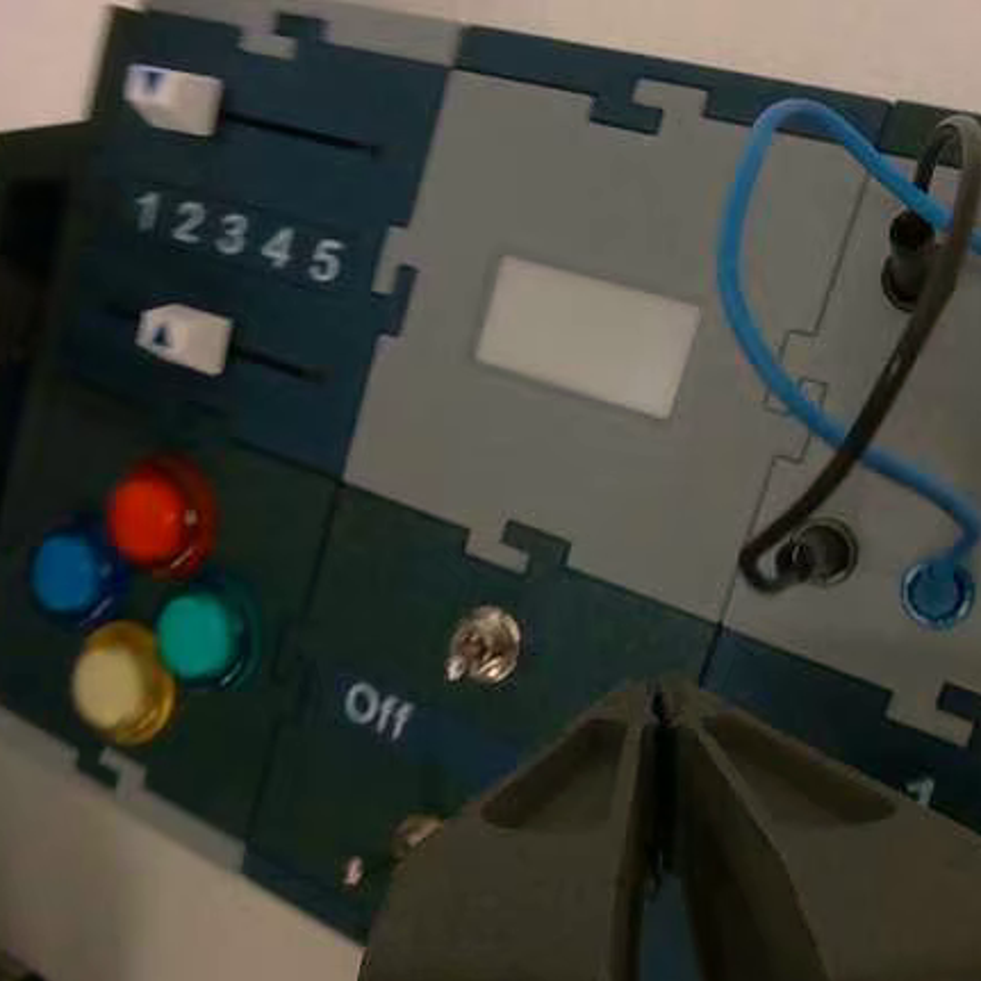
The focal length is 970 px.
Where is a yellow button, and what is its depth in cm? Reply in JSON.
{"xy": [121, 681], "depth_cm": 25.4}
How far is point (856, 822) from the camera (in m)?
0.088
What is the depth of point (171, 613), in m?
0.245
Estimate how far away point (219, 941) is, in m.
0.364
